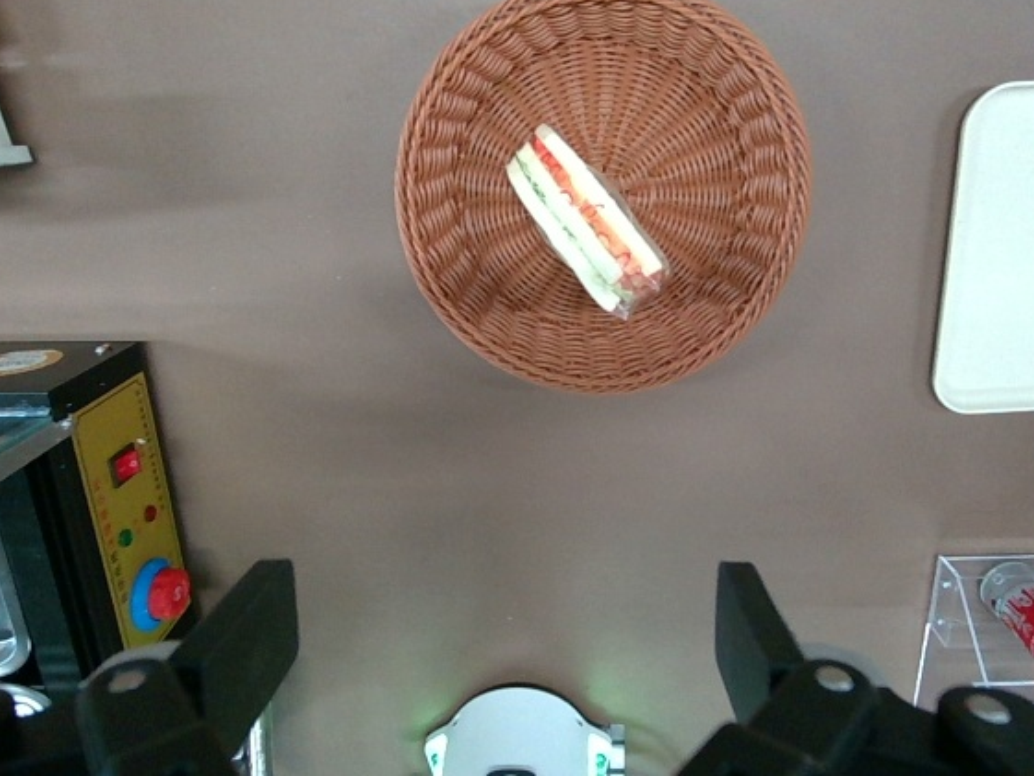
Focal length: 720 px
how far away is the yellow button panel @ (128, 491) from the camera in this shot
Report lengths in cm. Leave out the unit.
56.4
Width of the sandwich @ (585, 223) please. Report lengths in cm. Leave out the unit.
5.5
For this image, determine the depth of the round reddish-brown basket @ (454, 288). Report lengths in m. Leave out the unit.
0.540
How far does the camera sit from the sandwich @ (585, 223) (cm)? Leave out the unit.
47.4
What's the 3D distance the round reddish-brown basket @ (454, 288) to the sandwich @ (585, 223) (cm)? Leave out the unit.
12.3
